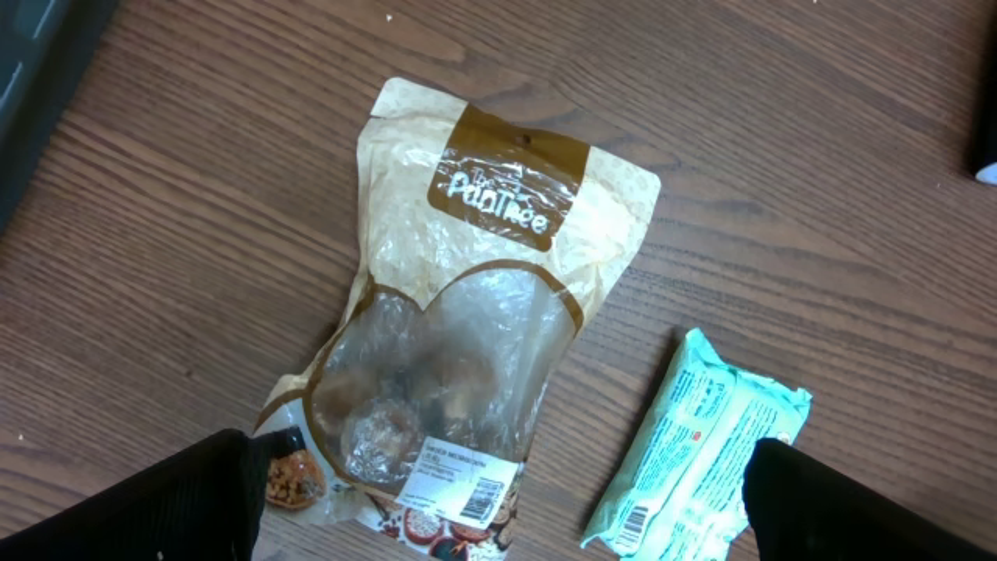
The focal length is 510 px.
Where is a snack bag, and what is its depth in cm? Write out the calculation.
Location: (507, 211)
Edge pixels: (379, 530), (522, 128)
Size in the image = sqrt((522 - 379)**2 + (530 - 128)**2) = 427 px
Actual size ~ 20.9 cm
Depth = focal length * actual size / size in the image = 510 * 20.9 / 427 = 25.0 cm
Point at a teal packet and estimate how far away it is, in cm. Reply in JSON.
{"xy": [670, 516], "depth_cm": 26.3}
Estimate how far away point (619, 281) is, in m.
0.278
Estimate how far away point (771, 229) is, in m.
0.285
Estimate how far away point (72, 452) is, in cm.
25.6
